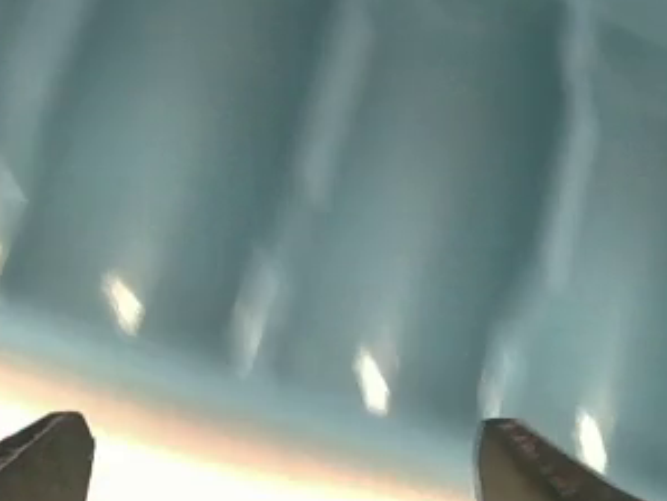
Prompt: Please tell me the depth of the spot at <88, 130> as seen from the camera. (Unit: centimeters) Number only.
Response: 39.8

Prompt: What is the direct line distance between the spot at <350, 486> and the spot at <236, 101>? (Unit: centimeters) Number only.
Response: 19.5

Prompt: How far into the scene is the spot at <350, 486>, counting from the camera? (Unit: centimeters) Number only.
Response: 42.7

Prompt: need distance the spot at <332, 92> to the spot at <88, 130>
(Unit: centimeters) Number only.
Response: 11.8

